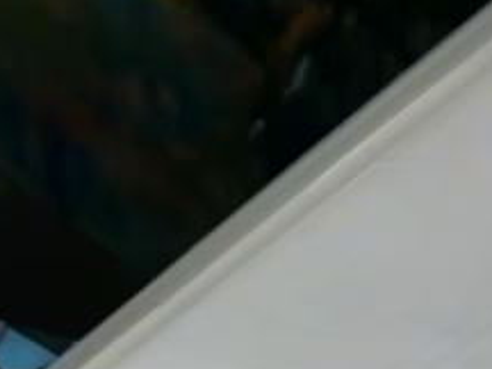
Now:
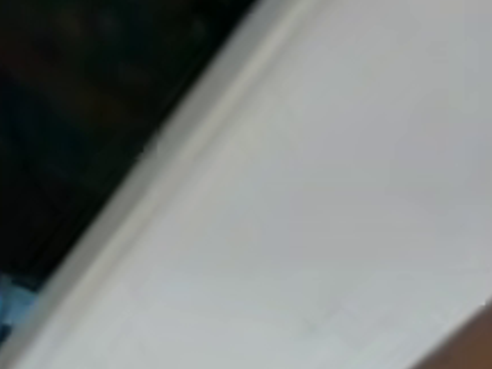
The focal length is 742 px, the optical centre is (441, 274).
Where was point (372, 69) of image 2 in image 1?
[432, 205]
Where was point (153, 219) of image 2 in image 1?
[193, 305]
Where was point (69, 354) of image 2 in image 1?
out of view
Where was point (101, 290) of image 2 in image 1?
[125, 362]
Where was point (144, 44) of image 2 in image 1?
[196, 123]
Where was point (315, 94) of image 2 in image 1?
[374, 218]
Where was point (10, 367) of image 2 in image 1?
out of view
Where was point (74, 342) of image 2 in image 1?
out of view
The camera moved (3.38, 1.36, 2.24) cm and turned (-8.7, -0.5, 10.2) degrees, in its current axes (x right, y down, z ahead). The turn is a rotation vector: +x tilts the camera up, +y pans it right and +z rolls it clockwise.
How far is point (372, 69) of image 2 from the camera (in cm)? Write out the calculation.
Same point in image 1: (432, 205)
Lens distortion: small
With the camera's turn undone = (432, 205) rotated by (8.7, 0.5, -10.2) degrees = (416, 92)
Disparity in x = 416 - 372 = 44 px
Pixels from centre = 416 - 441 = -25 px
Depth = (focal length × move right - pixels from centre × move ahead) / disparity = (742 × 3.38 - (-25) × 2.24) / 44 = (2507.96 - (-56)) / 44 = 2563.96 / 44 = 58.3 cm
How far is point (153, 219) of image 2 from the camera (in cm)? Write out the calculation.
Same point in image 1: (193, 305)
Lens distortion: small
With the camera's turn undone = (193, 305) rotated by (8.7, 0.5, -10.2) degrees = (199, 236)
Disparity in x = 199 - 153 = 46 px
Pixels from centre = 199 - 441 = -242 px
Depth = (focal length × move right - pixels from centre × move ahead) / disparity = (742 × 3.38 - (-242) × 2.24) / 46 = (2507.96 - (-542.08)) / 46 = 3050.04 / 46 = 66.3 cm
